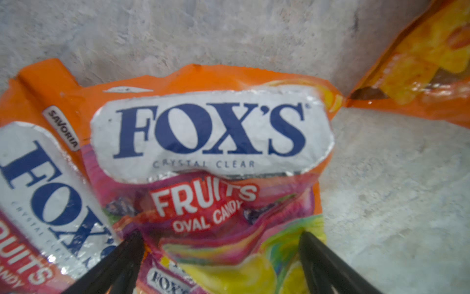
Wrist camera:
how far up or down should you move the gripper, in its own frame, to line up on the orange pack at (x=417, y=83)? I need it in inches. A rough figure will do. up: 3in
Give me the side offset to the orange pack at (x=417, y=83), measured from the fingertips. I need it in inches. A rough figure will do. right: 4in
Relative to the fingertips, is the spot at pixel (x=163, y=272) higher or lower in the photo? lower
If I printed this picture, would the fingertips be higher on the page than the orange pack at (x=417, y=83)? no
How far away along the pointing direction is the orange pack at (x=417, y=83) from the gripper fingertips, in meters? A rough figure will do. around 0.02m
